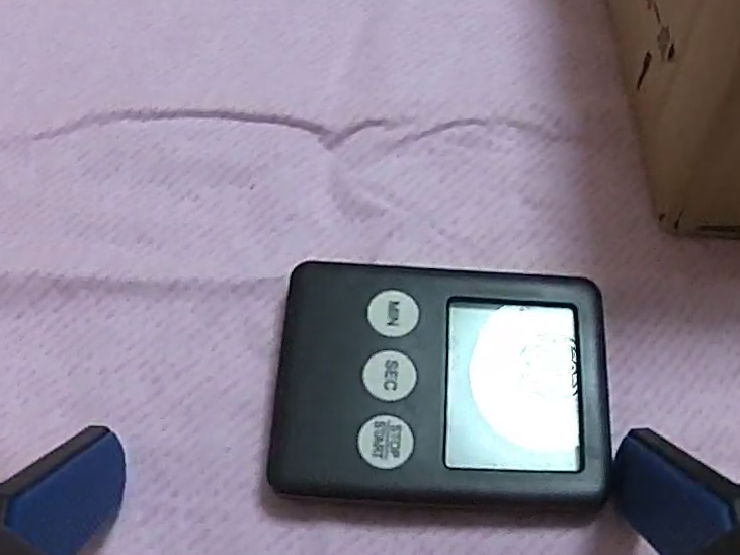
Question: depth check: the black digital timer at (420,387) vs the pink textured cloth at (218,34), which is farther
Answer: the pink textured cloth

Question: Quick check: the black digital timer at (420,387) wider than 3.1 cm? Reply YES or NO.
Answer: YES

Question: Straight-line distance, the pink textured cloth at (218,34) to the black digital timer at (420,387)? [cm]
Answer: 12.5 cm

